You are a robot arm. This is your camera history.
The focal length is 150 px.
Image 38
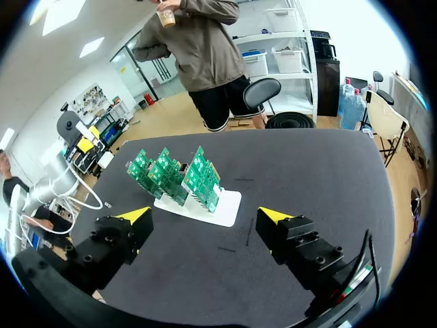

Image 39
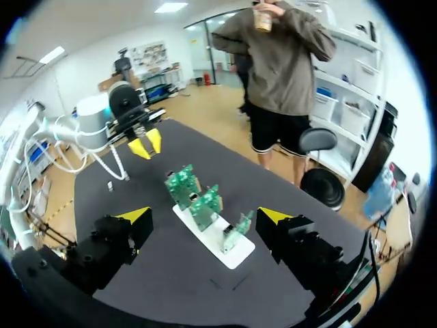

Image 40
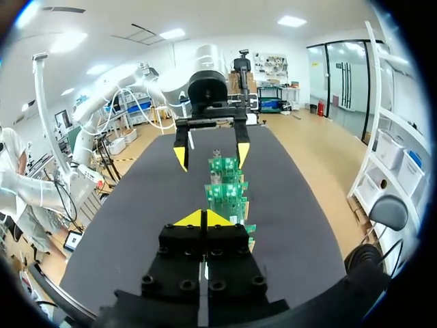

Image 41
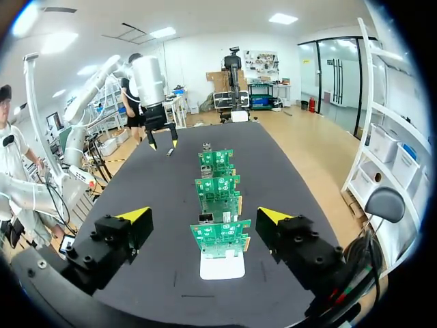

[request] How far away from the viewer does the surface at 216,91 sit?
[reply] 3.53m
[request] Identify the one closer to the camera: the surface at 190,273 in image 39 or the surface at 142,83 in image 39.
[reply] The surface at 190,273 in image 39
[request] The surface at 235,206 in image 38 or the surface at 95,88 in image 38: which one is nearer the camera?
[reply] The surface at 235,206 in image 38
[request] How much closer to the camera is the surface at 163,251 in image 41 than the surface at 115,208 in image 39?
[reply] 0.15m
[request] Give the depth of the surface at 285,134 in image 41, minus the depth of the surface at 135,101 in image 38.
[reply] -1.87m
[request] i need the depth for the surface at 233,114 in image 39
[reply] 2.39m
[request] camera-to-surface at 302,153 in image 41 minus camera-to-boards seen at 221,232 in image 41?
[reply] 1.58m
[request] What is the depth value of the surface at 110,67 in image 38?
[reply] 3.04m
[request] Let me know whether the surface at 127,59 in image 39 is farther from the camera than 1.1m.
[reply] Yes
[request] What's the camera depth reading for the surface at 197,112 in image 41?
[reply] 3.92m
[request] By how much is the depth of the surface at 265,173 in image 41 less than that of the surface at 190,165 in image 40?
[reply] 0.13m
